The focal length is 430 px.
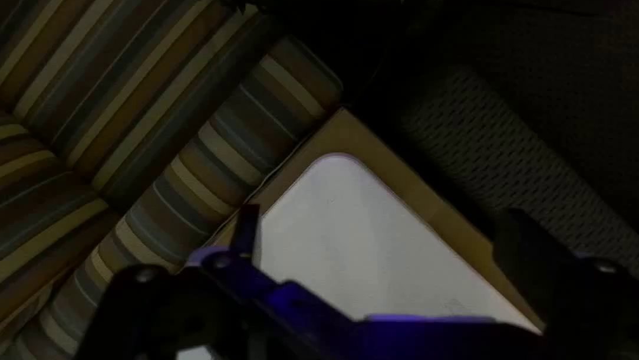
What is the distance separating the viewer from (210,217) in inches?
26.23

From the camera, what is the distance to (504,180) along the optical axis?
0.69m

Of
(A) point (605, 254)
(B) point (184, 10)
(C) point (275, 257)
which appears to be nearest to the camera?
(C) point (275, 257)

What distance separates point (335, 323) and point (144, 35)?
92.5 centimetres

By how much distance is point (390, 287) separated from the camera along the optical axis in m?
0.62

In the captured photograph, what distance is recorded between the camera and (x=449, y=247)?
24.66 inches

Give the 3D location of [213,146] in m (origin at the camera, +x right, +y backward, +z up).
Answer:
(-0.161, -0.649, 0.051)

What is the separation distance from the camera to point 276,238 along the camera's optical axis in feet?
2.00

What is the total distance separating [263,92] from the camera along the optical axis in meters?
0.66

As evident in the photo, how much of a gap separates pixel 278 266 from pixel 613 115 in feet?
2.12

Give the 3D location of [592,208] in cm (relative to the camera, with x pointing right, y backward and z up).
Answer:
(43.4, -70.8, -4.5)

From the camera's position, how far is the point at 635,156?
2.605 feet

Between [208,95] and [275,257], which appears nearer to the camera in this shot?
[275,257]

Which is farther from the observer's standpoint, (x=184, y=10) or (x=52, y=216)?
(x=184, y=10)

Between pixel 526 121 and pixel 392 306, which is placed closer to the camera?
pixel 392 306

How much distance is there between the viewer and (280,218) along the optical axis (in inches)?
23.80

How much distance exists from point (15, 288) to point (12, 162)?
250 millimetres

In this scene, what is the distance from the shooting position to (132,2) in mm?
864

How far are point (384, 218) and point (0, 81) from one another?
86.3 cm

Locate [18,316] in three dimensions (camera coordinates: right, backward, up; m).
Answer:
(-0.464, -0.653, -0.211)

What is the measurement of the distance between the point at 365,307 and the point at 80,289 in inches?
18.08

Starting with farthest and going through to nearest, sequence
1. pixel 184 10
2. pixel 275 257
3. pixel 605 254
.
pixel 184 10 > pixel 605 254 > pixel 275 257

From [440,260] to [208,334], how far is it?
54.5 cm
